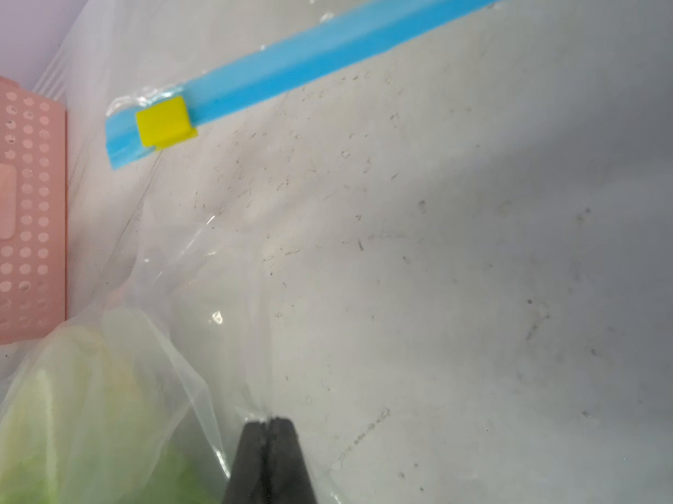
Operator: Can you see whether the spot at pixel (466, 441) or the spot at pixel (116, 239) is farther from the camera?
Robot: spot at pixel (116, 239)
Operator: Can you see whether the spot at pixel (401, 398) or the spot at pixel (52, 81) is farther from the camera?
Robot: spot at pixel (52, 81)
Operator: Can you see whether the spot at pixel (416, 374) or the spot at pixel (109, 212) is farther from the camera?
Robot: spot at pixel (109, 212)
Operator: What's the z-distance of the spot at pixel (362, 249) from the camera in inches? Digits only.
Robot: 6.5
